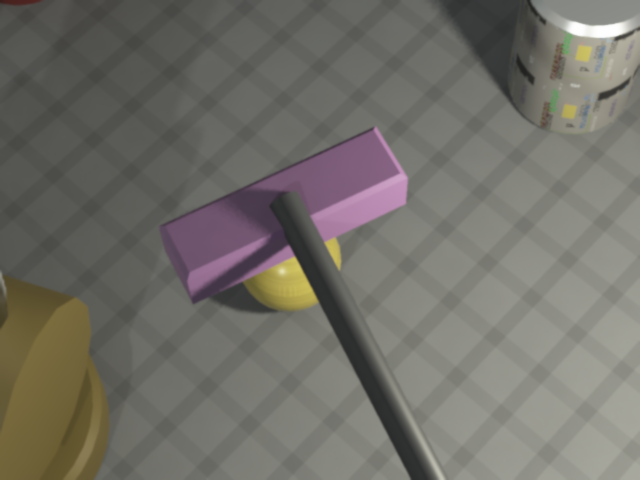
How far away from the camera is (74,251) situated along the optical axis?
2.792ft

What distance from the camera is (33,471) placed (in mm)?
718

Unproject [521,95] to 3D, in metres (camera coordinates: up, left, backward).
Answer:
(0.085, -0.119, -0.867)

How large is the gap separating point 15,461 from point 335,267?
0.774 feet

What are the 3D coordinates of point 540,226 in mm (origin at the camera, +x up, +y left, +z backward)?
(8, -127, -851)

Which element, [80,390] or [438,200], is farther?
[438,200]

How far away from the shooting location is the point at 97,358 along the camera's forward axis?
82.1 cm

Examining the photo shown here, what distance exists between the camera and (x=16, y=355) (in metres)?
0.66

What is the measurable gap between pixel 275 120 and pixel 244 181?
45mm

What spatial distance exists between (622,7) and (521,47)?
7.0 centimetres

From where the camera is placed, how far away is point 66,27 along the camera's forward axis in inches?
36.23

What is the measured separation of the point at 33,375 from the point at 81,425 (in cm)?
9.6

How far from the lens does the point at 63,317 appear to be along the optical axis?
69.5cm

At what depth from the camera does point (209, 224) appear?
0.54m

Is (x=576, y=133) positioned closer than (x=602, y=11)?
No

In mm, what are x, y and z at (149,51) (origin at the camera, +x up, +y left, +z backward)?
(117, 106, -911)

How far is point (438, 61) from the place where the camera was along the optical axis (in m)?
0.90

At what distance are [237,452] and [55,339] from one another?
146 millimetres

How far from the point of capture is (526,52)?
830 mm

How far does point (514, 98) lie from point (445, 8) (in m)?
0.08
